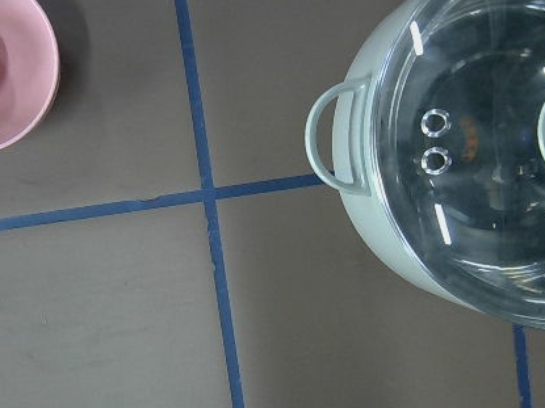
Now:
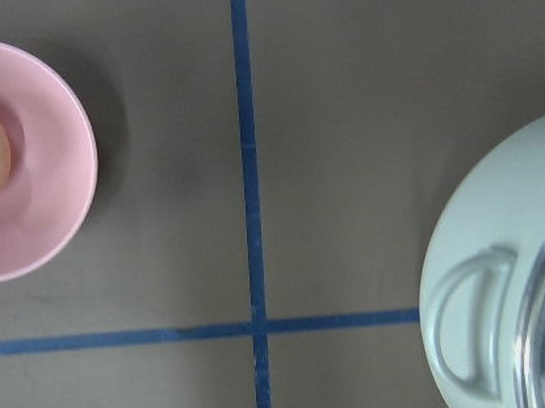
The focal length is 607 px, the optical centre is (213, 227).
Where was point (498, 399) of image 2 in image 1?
[368, 191]
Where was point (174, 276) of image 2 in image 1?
[135, 156]
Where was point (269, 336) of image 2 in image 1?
[217, 201]
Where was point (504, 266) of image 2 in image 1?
[363, 85]
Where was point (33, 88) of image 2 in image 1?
[10, 7]
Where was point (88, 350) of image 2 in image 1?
[71, 222]
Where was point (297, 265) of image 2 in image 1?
[234, 140]
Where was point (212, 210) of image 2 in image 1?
[161, 100]
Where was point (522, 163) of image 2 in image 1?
[388, 21]
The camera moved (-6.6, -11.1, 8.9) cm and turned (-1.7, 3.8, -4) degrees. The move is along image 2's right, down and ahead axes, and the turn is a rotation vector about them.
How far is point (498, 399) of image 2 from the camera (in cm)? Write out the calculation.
In image 1: (368, 191)
Lens distortion: small
Without the rotation = (368, 191) rotated by (1.7, -3.8, 4) degrees = (329, 183)
Parallax in y = 183 - 399 = -216 px
Pixels from centre = 183 - 227 = -44 px
Depth = (focal length × move down - pixels from centre × move ahead) / parallax = (607 × (-11.1) - (-44) × 8.9) / (-216) = (-6737.7 - (-391.6)) / (-216) = -6346.1 / (-216) = 29.4 cm
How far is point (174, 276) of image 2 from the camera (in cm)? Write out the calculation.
In image 1: (135, 156)
Lens distortion: small
Without the rotation = (135, 156) rotated by (1.7, -3.8, 4) degrees = (99, 130)
Parallax in y = 130 - 276 = -146 px
Pixels from centre = 130 - 227 = -97 px
Depth = (focal length × move down - pixels from centre × move ahead) / parallax = (607 × (-11.1) - (-97) × 8.9) / (-146) = (-6737.7 - (-863.3)) / (-146) = -5874.4 / (-146) = 40.2 cm
